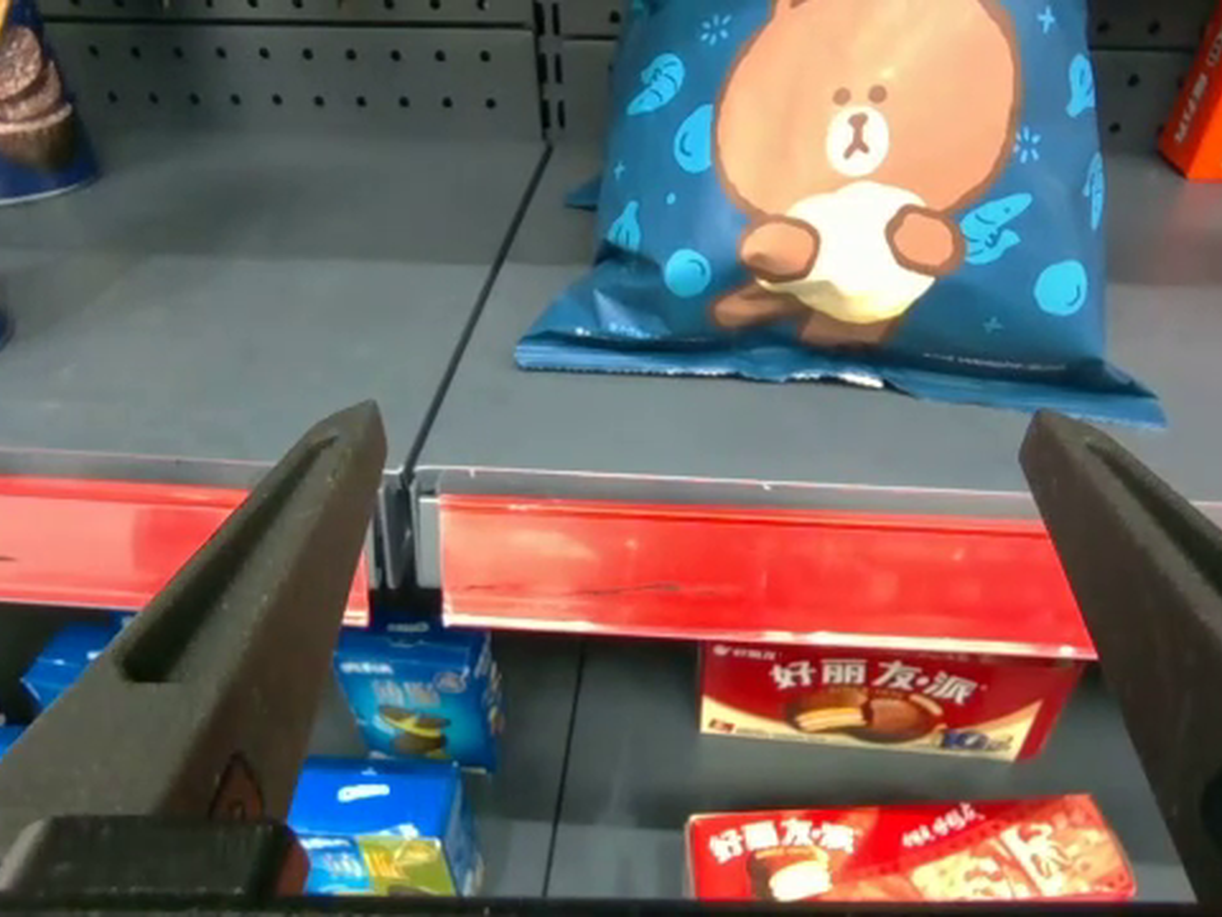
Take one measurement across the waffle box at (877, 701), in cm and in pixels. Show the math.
Real size ≈ 25.4 cm
Opposite edges: (703, 691), (1061, 712)
Size in pixels = sqrt((1061 - 703)^2 + (712 - 691)^2) = 359 px
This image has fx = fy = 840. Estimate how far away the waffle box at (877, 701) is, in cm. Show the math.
Depth = focal length * real size / size in pixels = 840 * 25.4 / 359 = 59.4 cm
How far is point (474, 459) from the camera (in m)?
0.26
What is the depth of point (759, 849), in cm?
46.6
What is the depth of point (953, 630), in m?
0.25
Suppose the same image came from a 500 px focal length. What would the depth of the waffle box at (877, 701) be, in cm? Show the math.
Depth = focal length * real size / size in pixels = 500 * 25.4 / 359 = 35.4 cm
